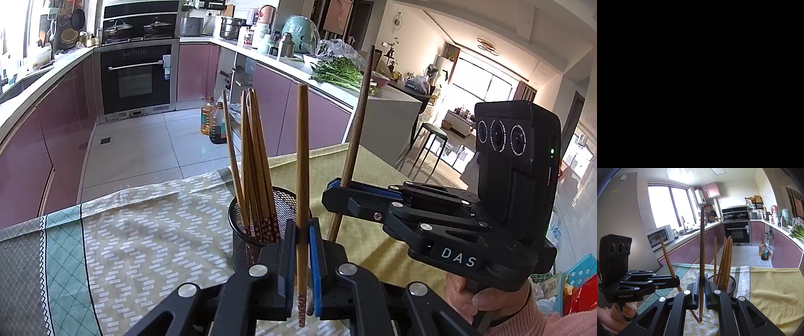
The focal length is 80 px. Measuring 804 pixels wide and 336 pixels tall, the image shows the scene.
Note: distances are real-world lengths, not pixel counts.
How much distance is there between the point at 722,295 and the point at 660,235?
1.021 meters

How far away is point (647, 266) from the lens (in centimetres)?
50.8

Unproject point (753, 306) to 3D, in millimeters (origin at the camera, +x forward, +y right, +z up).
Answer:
(50, 48, -44)

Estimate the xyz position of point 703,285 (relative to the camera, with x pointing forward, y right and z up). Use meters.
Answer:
(0.106, 0.003, -0.039)

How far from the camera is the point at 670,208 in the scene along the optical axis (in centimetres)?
145.9

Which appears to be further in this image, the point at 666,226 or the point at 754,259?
the point at 754,259

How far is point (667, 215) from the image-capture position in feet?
4.673

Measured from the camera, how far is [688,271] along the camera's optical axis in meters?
0.454

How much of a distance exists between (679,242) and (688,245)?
0.166 m

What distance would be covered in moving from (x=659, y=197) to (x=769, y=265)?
267.3cm

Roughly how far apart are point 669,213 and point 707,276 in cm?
182.6

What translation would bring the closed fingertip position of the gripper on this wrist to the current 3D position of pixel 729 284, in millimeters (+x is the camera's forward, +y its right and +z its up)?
(78, 79, -41)

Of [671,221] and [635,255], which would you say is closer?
[635,255]

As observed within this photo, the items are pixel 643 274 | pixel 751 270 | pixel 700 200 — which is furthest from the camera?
pixel 700 200

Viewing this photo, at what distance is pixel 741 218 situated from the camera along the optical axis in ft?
6.229

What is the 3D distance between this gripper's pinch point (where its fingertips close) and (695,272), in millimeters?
303

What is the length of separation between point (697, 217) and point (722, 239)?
106.0cm

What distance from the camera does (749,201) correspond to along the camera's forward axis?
1.689m

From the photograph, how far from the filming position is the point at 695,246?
1.181 metres

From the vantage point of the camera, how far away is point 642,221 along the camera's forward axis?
1.432ft

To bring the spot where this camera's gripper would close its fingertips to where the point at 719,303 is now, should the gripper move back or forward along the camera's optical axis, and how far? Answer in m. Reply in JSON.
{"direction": "back", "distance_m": 0.063}

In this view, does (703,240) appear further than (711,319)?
No

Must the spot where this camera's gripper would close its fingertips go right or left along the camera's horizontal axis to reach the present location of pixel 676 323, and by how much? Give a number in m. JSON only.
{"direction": "left", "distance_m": 0.018}

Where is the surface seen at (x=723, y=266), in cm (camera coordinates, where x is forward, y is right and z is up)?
(21.9, 6.3, -2.6)

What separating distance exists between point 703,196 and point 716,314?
287.4 cm

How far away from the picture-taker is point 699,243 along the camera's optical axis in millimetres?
1267

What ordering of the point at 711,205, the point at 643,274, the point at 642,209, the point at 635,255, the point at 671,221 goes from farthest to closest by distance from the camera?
the point at 711,205 → the point at 671,221 → the point at 642,209 → the point at 635,255 → the point at 643,274
